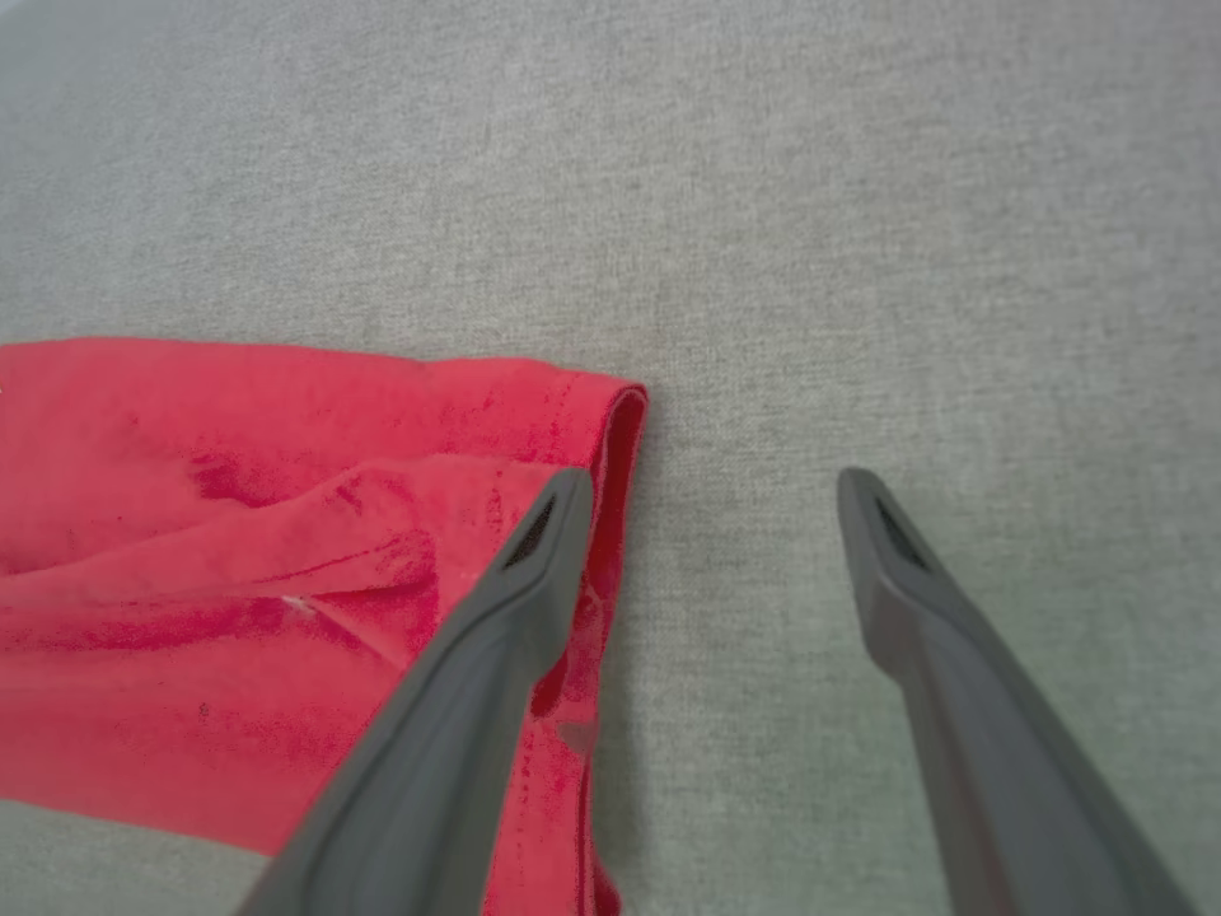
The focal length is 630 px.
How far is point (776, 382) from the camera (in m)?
0.143
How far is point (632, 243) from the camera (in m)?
0.160
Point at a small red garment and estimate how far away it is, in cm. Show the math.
Pixel: (206, 519)
Edges: (244, 845), (271, 346)
Apparent span = √((271 - 244)² + (845 - 346)²) = 500 px
Real span ≈ 12.9 cm
Depth = focal length · real span / apparent span = 630 · 12.9 / 500 = 16.3 cm
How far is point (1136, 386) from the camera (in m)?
0.126
